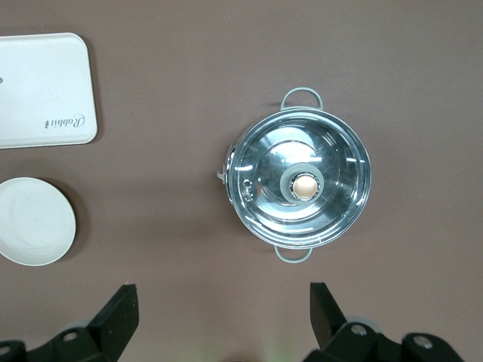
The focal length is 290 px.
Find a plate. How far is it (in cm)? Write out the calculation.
Location: (38, 218)
Endpoints: (37, 179), (37, 265)
Apparent size = 265 - 179 = 86 px
True size ≈ 19.4 cm
Depth = focal length · true size / apparent size = 290 · 19.4 / 86 = 65.4 cm
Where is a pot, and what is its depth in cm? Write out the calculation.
Location: (296, 173)
Endpoints: (246, 227), (350, 129)
Apparent size = √((350 - 246)² + (227 - 129)²) = 143 px
True size ≈ 24.8 cm
Depth = focal length · true size / apparent size = 290 · 24.8 / 143 = 50.3 cm
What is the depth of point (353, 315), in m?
0.665
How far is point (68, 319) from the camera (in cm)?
68.2
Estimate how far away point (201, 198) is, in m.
0.632
